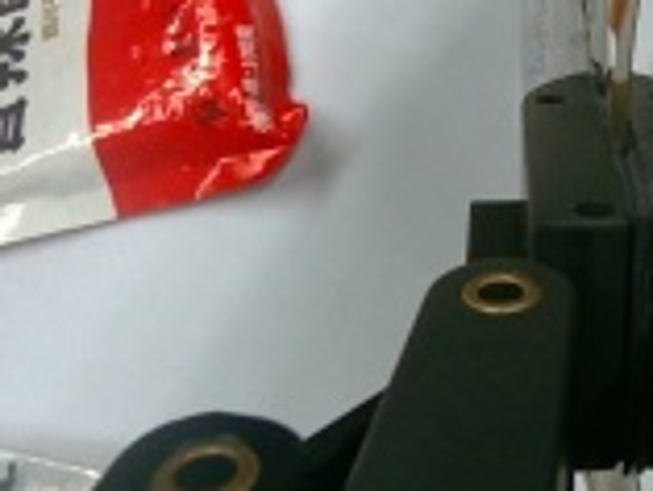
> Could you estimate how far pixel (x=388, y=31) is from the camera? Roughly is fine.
approximately 306 millimetres
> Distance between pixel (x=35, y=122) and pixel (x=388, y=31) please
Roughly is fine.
approximately 112 millimetres
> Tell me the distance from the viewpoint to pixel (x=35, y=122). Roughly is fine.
approximately 297 millimetres
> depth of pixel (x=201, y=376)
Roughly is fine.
approximately 275 millimetres
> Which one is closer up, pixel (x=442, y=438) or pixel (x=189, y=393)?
pixel (x=442, y=438)
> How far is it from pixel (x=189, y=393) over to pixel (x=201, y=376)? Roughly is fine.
approximately 6 millimetres
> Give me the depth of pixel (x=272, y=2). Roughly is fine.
approximately 313 millimetres
